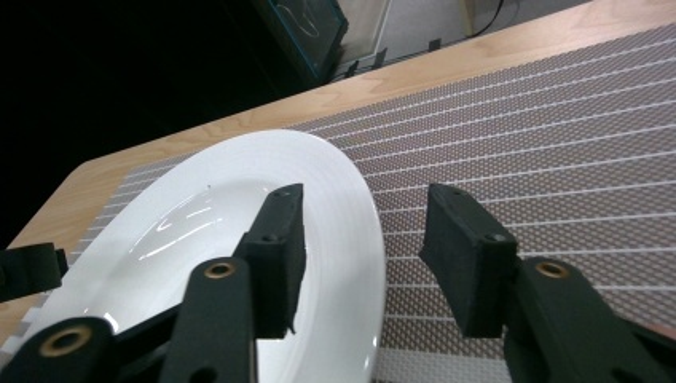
proximity winner pixel <563, 21> vs pixel <322, 335>:
pixel <322, 335>
deeper object, pixel <106, 273> vs pixel <286, 39>:
pixel <286, 39>
pixel <654, 227> vs pixel <601, 61> nearer:
pixel <654, 227>
pixel <286, 144> z distance from camera (centimeters):
18
measured distance pixel <654, 227> to pixel <106, 273> (centimeters):
26
line length pixel <286, 39> to pixel <286, 144> (centimeters):
125
